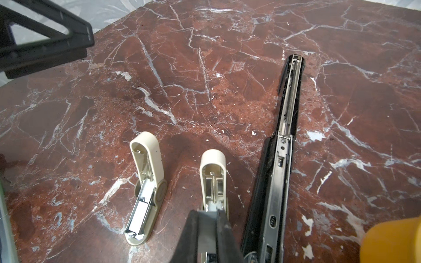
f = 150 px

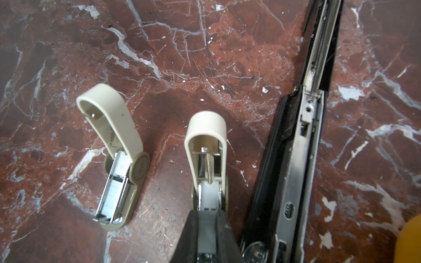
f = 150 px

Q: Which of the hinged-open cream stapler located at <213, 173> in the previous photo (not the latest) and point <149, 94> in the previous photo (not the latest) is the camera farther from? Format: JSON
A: {"result": "point <149, 94> in the previous photo (not the latest)"}
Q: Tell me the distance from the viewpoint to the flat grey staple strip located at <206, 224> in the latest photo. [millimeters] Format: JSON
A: {"result_mm": 84}
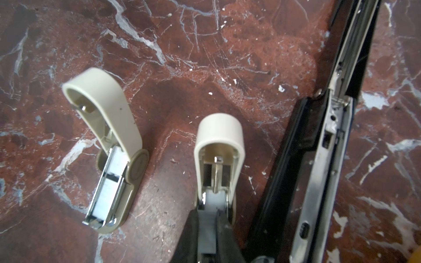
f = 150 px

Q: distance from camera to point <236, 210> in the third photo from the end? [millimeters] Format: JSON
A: {"result_mm": 163}
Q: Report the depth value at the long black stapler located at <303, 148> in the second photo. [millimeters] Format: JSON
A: {"result_mm": 105}
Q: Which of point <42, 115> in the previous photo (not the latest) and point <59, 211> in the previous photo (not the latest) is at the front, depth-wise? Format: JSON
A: {"result": "point <59, 211> in the previous photo (not the latest)"}
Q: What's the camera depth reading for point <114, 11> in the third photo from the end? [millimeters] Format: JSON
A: {"result_mm": 456}
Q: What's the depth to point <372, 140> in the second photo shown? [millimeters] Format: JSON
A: {"result_mm": 127}
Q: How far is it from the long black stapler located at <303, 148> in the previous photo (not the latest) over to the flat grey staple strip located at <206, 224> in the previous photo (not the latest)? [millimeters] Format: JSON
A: {"result_mm": 81}
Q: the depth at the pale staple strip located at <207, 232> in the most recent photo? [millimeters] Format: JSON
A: {"result_mm": 83}
